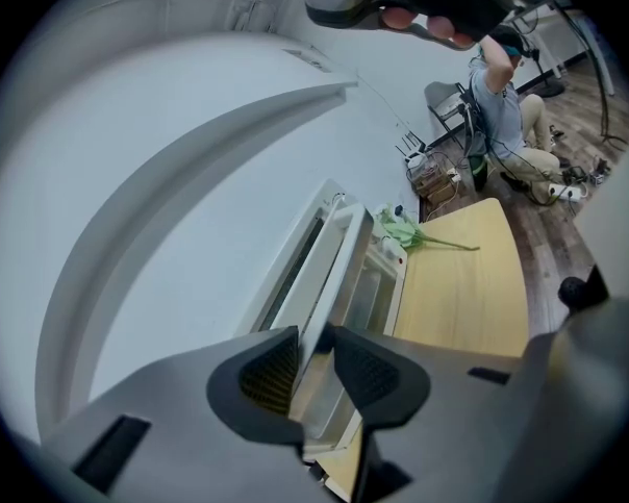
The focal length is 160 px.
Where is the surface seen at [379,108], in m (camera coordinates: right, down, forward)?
(0.913, -2.031, 1.662)

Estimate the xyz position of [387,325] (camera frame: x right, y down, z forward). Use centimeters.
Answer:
(13.7, 14.0, 26.4)

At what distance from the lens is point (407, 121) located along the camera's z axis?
1.684 meters

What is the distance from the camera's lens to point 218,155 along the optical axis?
57.5cm

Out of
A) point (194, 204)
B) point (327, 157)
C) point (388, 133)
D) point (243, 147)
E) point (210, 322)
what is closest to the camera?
point (210, 322)

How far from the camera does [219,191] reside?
548 millimetres

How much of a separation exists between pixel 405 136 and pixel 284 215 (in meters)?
1.966

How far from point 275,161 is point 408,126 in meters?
2.320

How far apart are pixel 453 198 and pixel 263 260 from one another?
5.487 feet

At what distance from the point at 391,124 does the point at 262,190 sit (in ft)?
7.299

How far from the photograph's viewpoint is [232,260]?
0.518 m

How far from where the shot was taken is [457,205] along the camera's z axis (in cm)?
105.8

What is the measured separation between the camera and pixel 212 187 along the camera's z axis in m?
0.538

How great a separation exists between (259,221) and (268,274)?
0.478 meters

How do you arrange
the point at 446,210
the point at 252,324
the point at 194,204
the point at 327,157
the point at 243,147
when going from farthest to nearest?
the point at 446,210, the point at 327,157, the point at 243,147, the point at 194,204, the point at 252,324

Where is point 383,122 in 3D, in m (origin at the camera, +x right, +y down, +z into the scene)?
(0.886, -1.671, 1.579)

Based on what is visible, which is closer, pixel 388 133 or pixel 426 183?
pixel 426 183

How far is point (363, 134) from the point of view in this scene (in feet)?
4.069

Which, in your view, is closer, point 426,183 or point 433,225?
point 433,225

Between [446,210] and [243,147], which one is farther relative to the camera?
[446,210]

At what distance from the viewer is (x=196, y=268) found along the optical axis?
453mm

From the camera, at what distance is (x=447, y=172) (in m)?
1.143

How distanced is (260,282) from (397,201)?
1336 millimetres
